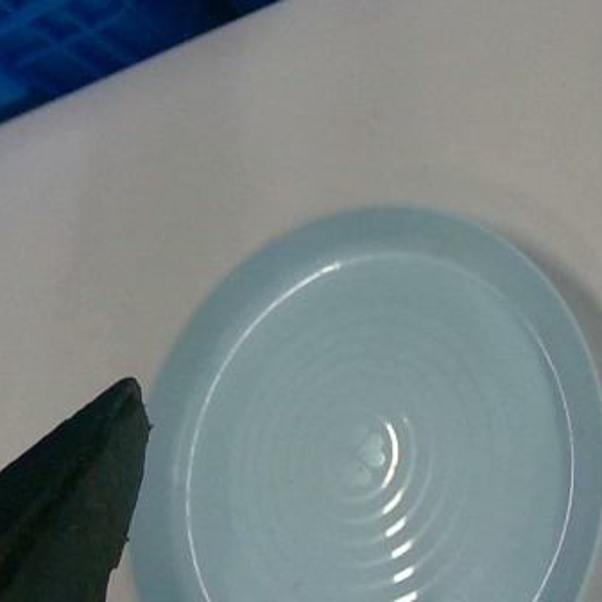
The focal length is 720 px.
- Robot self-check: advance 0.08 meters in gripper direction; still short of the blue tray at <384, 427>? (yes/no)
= Yes.
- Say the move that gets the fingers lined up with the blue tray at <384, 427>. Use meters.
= left: 0.008 and down: 0.114
